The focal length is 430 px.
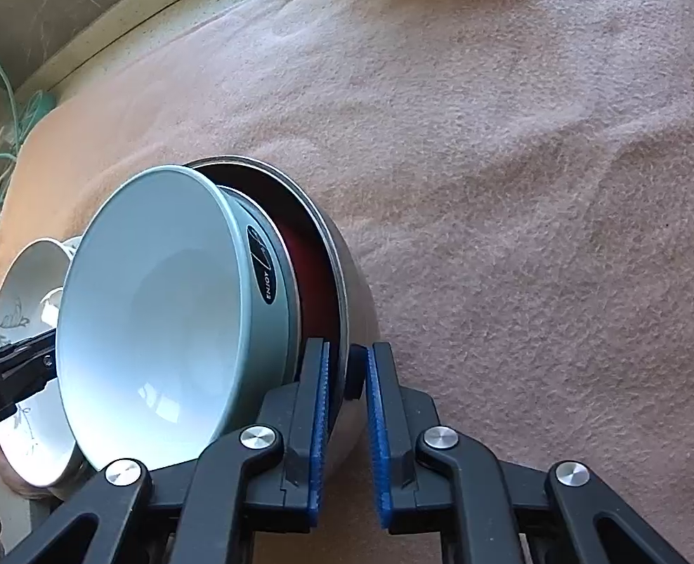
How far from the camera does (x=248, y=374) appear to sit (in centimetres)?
10.8

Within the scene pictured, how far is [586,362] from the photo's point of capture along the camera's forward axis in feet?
0.51

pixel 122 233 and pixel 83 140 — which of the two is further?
pixel 83 140

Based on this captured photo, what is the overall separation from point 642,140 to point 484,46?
10.0cm

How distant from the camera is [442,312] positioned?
0.611 ft

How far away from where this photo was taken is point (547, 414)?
0.517ft

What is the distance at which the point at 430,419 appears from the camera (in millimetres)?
92

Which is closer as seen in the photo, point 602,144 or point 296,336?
point 296,336

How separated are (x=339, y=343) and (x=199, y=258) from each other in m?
0.06

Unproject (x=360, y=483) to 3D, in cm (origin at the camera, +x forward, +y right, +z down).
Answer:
(18.4, 0.6, 9.3)

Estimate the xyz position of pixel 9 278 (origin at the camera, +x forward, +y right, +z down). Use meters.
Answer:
(0.280, -0.280, 0.004)

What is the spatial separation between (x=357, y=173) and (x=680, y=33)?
0.20 metres

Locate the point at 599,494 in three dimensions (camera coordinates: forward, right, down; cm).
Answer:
(6.2, 4.6, 4.0)

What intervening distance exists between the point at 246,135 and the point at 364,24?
4.13 inches

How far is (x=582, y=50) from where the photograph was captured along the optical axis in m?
0.17

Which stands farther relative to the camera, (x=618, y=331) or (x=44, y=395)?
(x=44, y=395)

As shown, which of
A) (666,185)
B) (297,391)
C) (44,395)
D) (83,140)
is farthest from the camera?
(83,140)

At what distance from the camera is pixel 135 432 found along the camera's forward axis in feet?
0.47

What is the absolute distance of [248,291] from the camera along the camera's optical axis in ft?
0.36

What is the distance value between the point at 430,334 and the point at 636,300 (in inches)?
3.59

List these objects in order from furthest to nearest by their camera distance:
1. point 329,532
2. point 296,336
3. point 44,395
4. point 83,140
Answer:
point 83,140
point 44,395
point 329,532
point 296,336

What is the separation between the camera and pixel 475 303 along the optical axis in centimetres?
18.1
